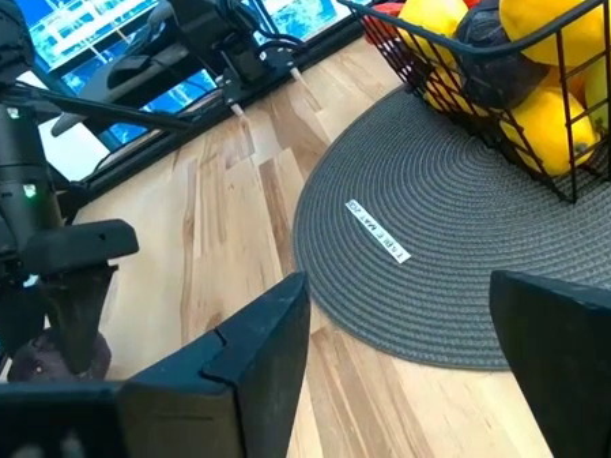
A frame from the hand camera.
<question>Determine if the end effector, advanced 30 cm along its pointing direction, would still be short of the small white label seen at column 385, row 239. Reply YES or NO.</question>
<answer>NO</answer>
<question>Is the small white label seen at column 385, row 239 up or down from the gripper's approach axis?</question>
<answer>down</answer>
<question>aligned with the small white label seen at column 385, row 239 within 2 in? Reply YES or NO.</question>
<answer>NO</answer>
